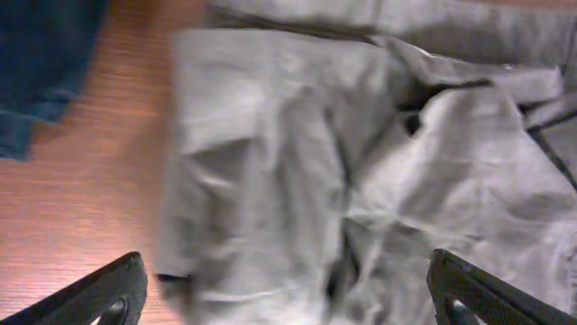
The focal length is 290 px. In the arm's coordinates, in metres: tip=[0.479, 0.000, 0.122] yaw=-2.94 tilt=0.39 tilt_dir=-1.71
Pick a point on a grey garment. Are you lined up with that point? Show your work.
Grey garment: at (303, 172)
Where the gripper would land: (265, 191)
Error right in the picture ≈ 0.022 m
Error up in the picture ≈ 0.019 m
Picture right, in the arm's axes = (cos(yaw), sin(yaw)) = (cos(-2.94), sin(-2.94)) = (-0.980, -0.200)
Picture up, in the arm's axes = (-sin(yaw), cos(yaw)) = (0.200, -0.980)
Move = error right * picture right + error up * picture up = 0.022 * (-0.980, -0.200) + 0.019 * (0.200, -0.980) = (-0.018, -0.023) m
New position = tip + move = (0.479, 0.000) + (-0.018, -0.023) = (0.461, -0.023) m
Distance to move = sqrt((-0.018)^2 + (-0.023)^2) = 0.029 m
Lined up (within 0.02 m)? 0.029 >= 0.02, so no
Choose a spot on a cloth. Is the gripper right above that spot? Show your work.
Cloth: at (49, 27)
Where the gripper would land: (265, 191)
Error right in the picture ≈ -0.116 m
Error up in the picture ≈ 0.099 m
Picture right, in the arm's axes = (cos(yaw), sin(yaw)) = (cos(-2.94), sin(-2.94)) = (-0.980, -0.200)
Picture up, in the arm's axes = (-sin(yaw), cos(yaw)) = (0.200, -0.980)
Move = error right * picture right + error up * picture up = -0.116 * (-0.980, -0.200) + 0.099 * (0.200, -0.980) = (0.133, -0.074) m
New position = tip + move = (0.479, 0.000) + (0.133, -0.074) = (0.612, -0.074) m
Distance to move = sqrt(0.133^2 + (-0.074)^2) = 0.152 m
Lined up (within 0.02 m)? 0.152 >= 0.02, so no
